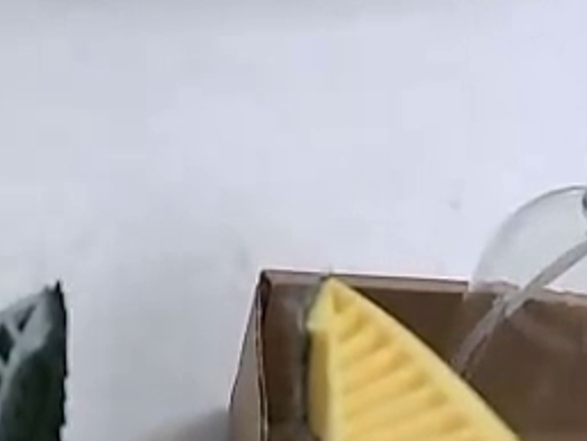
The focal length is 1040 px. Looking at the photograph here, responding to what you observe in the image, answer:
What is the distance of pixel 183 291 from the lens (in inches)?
10.91

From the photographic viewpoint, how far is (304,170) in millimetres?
310

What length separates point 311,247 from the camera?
0.965 ft

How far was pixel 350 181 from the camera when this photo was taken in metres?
0.31

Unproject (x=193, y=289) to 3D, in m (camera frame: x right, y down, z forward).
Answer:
(-0.026, 0.018, 0.278)

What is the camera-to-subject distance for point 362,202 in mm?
307

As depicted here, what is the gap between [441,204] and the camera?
0.31 meters

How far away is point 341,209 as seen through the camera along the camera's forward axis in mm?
304

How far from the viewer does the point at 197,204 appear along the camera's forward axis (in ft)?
0.97

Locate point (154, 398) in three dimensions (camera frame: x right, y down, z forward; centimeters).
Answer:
(-3.4, 4.3, 25.7)

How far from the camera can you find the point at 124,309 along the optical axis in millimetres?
269
